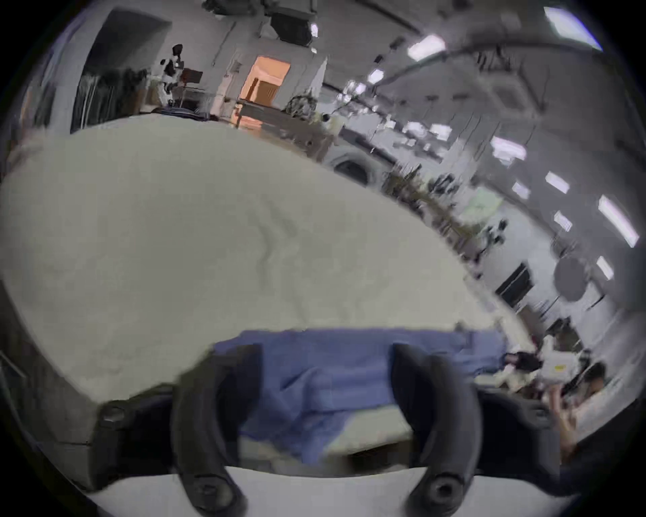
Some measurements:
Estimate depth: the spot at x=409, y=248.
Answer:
62 cm from the camera.
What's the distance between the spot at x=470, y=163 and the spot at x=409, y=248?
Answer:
Best guess: 749 cm.
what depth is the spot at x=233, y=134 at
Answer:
68 cm, roughly.
